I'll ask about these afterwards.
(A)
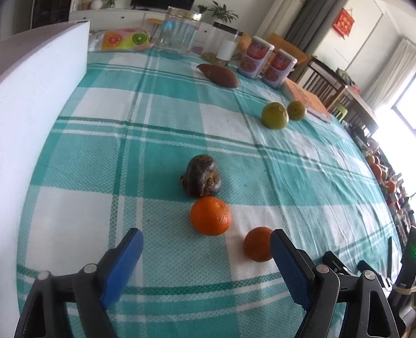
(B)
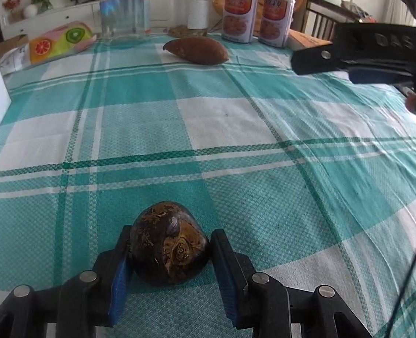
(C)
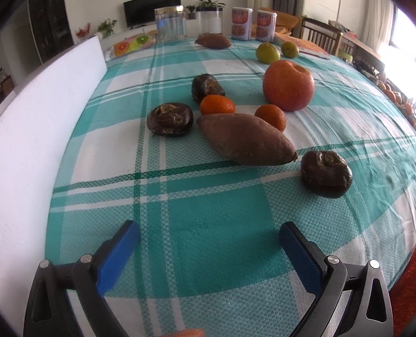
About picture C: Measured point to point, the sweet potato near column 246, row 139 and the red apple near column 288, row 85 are 100 mm apart.
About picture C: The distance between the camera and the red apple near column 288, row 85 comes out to 156 mm.
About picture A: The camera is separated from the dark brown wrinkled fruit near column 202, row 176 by 154 mm.
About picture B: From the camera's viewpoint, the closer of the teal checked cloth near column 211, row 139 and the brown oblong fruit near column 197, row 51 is the teal checked cloth.
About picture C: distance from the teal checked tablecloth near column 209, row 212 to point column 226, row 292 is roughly 56 mm
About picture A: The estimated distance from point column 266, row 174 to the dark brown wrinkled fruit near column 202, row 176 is 110 mm.
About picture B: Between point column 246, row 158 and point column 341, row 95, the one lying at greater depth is point column 341, row 95.
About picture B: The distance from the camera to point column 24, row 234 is 103 mm.
